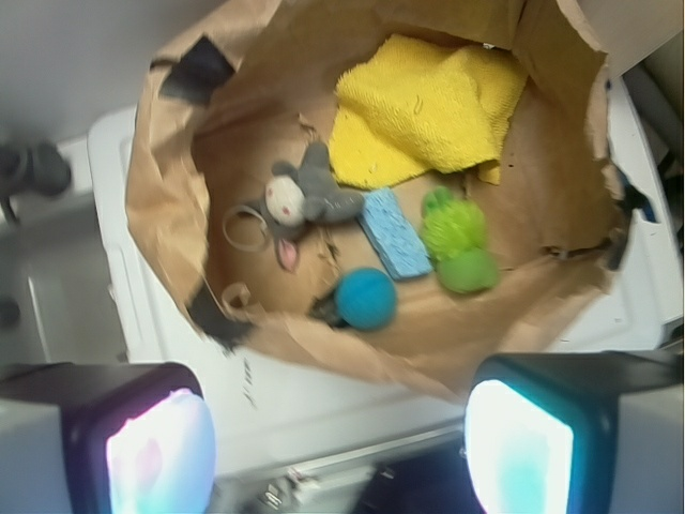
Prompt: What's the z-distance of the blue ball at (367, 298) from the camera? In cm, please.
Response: 23cm

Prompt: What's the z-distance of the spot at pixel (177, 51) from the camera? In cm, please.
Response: 17cm

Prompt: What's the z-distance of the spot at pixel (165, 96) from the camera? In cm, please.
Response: 16cm

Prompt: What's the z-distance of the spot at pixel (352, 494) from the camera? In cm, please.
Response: 25cm

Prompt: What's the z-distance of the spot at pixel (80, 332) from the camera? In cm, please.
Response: 32cm

